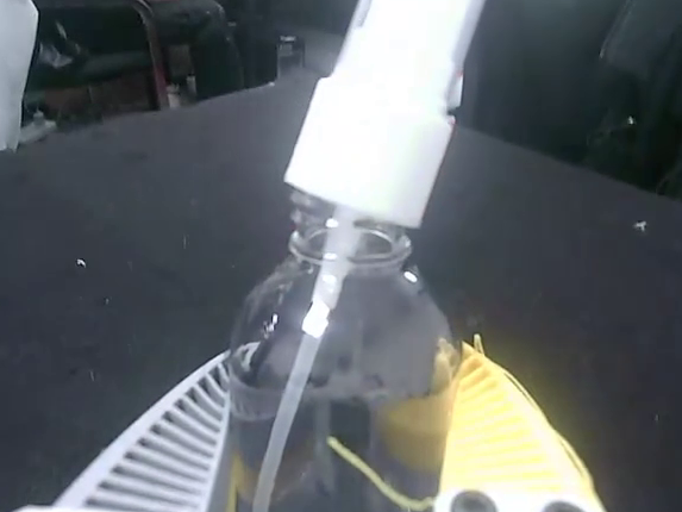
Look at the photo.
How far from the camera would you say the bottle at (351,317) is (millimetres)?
88 mm
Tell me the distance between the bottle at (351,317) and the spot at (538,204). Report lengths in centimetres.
31.0 cm
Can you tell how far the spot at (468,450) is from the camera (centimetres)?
9.3 cm
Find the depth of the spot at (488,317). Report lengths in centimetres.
26.9 cm
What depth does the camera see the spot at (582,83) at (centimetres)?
51.9 cm
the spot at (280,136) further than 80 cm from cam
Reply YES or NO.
NO
